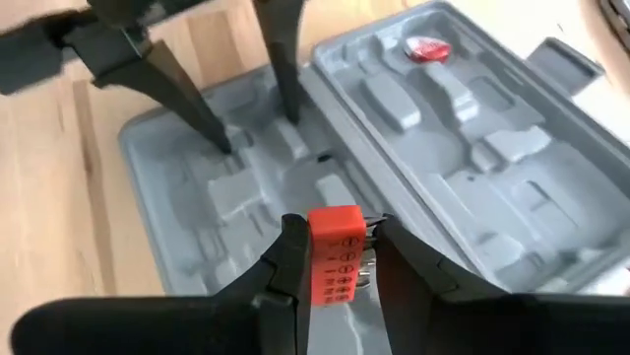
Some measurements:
Query: depth from camera for the red bit holder @ (335, 237)
A) 92.6 centimeters
B) 20.6 centimeters
C) 9.7 centimeters
D) 43.7 centimeters
Result: C
Query: Work out whether the surface at (79, 269) or the surface at (426, 116) is the more distant one.
A) the surface at (426, 116)
B) the surface at (79, 269)
Result: A
Query: If I'm looking through this camera, how far away is the surface at (414, 35)?
A) 44.9 centimeters
B) 26.1 centimeters
C) 15.2 centimeters
Result: B
Query: What's the camera's distance to the surface at (316, 24)?
A) 92.1 centimeters
B) 26.0 centimeters
C) 48.9 centimeters
D) 13.8 centimeters
Result: B
Query: Need the farther of the surface at (292, 178) and the surface at (33, 43) from the camera.
A) the surface at (292, 178)
B) the surface at (33, 43)
Result: A
Query: is the camera less than 40 centimeters away from the surface at (531, 202)
A) No
B) Yes
Result: B
